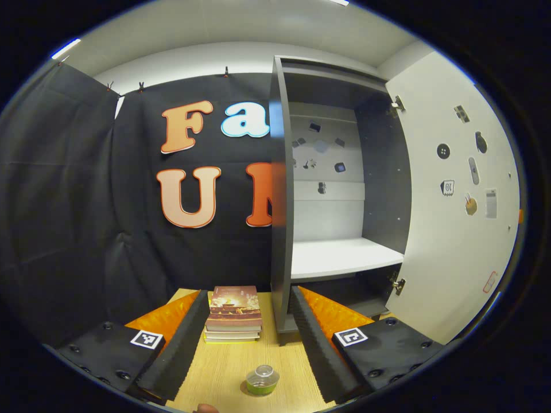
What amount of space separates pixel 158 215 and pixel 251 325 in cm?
71.0

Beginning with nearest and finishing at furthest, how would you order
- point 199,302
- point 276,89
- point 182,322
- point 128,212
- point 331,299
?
point 182,322, point 199,302, point 276,89, point 331,299, point 128,212

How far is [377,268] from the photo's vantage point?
525 millimetres

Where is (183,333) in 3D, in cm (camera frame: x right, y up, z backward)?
(-4.9, -8.4, -7.1)

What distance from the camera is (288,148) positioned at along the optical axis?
13.58 inches

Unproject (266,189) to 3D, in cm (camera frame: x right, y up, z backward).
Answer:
(-4.0, 8.6, -79.2)

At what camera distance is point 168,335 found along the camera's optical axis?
0.064m

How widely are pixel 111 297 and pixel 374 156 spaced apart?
133.0cm

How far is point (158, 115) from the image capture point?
2.392ft

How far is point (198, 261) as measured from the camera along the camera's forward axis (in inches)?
31.38

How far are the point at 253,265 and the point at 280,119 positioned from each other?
0.704m

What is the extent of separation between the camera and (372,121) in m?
0.559

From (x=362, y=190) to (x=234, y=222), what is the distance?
1.858ft

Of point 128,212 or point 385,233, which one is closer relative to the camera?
point 385,233

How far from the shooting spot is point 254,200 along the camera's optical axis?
79.8cm

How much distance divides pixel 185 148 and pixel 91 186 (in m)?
0.527

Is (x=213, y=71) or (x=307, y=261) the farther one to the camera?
(x=213, y=71)

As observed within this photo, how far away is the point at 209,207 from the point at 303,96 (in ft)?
2.197

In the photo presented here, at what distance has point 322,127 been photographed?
664mm

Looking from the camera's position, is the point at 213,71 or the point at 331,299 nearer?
the point at 331,299

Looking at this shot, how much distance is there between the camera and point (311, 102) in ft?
2.105

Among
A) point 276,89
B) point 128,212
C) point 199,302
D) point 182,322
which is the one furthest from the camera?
point 128,212

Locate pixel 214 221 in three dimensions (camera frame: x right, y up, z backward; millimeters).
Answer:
(-275, -79, -794)
